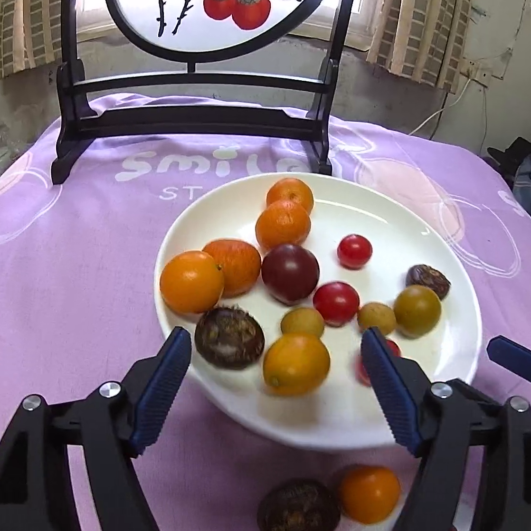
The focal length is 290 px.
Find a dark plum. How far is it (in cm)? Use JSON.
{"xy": [290, 273], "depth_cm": 19.2}
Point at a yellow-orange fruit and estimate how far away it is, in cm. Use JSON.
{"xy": [296, 364], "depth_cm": 14.5}
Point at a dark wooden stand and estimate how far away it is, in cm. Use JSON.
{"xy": [194, 121], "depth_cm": 34.0}
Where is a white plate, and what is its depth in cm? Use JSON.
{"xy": [374, 416], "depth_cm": 15.7}
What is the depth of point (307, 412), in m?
0.15
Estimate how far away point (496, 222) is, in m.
0.34
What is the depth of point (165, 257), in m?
0.19
